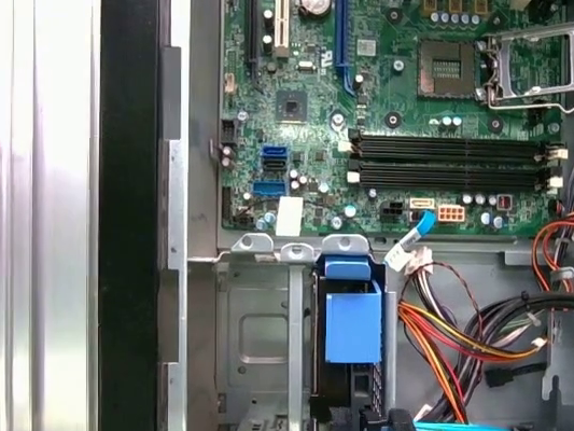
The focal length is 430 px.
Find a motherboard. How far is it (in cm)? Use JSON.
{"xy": [357, 110], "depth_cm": 29.8}
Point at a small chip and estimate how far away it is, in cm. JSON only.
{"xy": [366, 47], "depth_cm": 29.8}
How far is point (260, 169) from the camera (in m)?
0.292
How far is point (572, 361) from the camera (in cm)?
26.7
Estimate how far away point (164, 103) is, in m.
0.142
